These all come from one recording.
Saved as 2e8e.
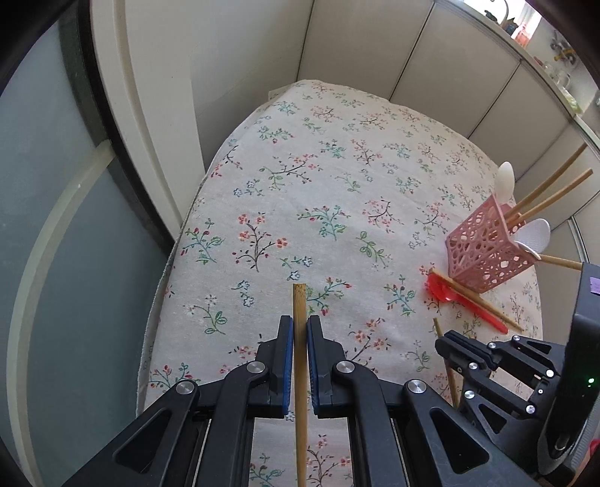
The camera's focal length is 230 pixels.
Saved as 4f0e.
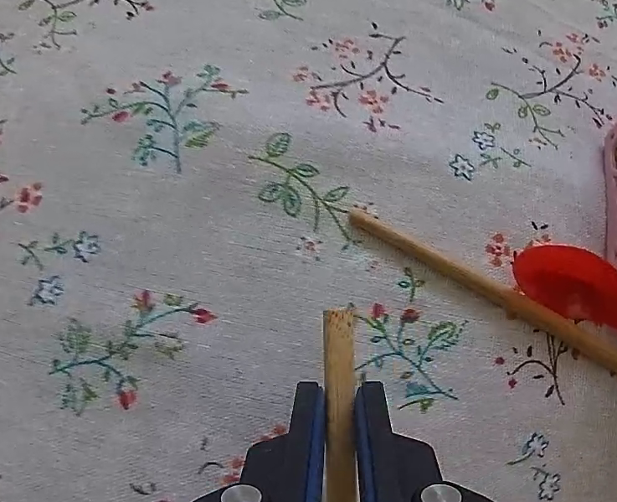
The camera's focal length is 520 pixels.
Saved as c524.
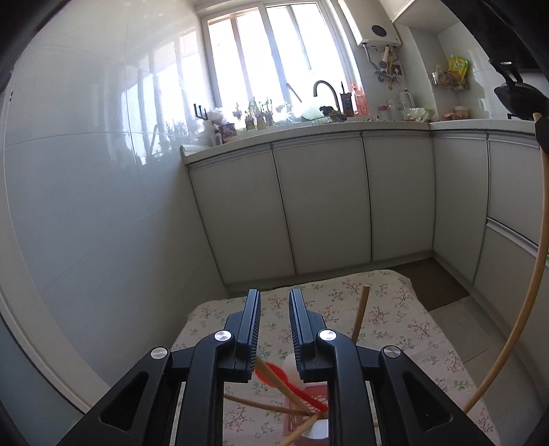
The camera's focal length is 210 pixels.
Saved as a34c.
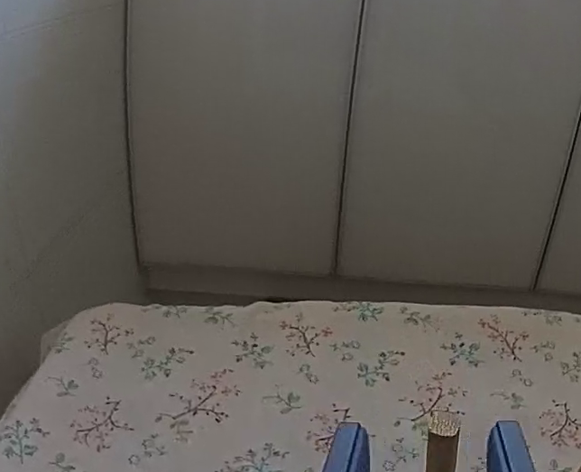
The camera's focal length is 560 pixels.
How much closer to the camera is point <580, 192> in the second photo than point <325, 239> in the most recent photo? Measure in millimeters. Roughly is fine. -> 867
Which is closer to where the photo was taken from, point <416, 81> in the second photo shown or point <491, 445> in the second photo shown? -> point <491, 445> in the second photo shown
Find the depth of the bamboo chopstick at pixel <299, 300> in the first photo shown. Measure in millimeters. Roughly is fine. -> 123
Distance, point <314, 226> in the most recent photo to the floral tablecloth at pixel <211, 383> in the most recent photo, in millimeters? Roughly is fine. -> 586
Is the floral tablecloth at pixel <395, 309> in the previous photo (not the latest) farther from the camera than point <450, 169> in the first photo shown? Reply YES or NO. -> YES
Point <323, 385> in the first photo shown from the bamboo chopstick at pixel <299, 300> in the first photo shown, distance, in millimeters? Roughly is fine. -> 58
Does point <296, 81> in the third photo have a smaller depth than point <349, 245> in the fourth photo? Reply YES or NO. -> NO
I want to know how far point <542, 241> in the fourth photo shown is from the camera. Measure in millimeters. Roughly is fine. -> 995
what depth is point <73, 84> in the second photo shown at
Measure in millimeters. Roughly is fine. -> 175
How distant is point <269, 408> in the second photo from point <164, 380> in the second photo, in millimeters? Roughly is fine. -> 32
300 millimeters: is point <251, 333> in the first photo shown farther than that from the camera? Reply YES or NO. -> NO
